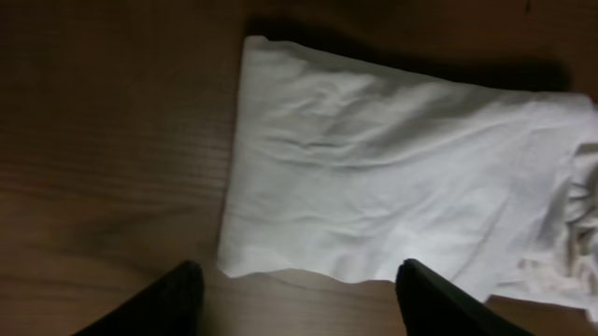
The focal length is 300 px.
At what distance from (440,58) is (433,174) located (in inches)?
2.82

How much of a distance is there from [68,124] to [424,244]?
0.775ft

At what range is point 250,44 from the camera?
166 millimetres

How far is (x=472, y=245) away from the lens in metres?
0.204

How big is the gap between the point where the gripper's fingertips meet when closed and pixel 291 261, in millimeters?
100

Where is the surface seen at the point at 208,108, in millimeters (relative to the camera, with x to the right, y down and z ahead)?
(-57, -37, 185)

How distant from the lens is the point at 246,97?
0.167 meters

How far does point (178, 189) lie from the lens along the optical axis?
0.204m

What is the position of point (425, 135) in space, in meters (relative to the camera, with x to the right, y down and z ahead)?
(0.066, -0.018, 0.162)

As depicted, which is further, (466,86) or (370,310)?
(370,310)

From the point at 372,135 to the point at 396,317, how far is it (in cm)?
18.5

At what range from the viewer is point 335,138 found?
0.167 m

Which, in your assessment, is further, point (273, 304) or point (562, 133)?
point (273, 304)

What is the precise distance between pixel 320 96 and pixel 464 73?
98mm

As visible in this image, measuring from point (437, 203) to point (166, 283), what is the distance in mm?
159

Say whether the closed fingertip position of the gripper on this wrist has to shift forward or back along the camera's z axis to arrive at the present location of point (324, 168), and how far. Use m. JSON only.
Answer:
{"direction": "forward", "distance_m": 0.078}

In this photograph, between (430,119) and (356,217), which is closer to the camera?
(430,119)

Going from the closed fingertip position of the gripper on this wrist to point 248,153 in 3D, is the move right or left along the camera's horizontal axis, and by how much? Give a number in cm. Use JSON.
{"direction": "left", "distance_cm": 3.0}

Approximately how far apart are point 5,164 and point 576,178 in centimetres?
37.8

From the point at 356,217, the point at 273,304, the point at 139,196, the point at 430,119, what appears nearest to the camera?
the point at 430,119

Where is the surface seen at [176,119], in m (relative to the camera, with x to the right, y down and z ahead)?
(-0.077, -0.031, 0.186)

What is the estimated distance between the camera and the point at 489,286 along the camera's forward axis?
8.80 inches

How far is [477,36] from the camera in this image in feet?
0.589

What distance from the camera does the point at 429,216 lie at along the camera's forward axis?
0.188 m

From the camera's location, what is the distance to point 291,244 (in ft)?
0.614

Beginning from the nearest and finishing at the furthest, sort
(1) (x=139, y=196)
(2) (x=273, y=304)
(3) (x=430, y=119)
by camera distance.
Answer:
(3) (x=430, y=119)
(1) (x=139, y=196)
(2) (x=273, y=304)

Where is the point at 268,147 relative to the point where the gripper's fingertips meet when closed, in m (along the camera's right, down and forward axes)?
(-0.018, -0.046, 0.077)
